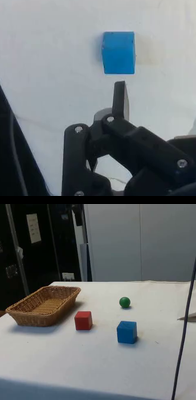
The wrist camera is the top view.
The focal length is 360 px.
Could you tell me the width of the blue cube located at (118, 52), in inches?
That'd be about 2.1 in.
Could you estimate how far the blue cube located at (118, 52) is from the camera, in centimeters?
Roughly 55.7 cm from the viewpoint.
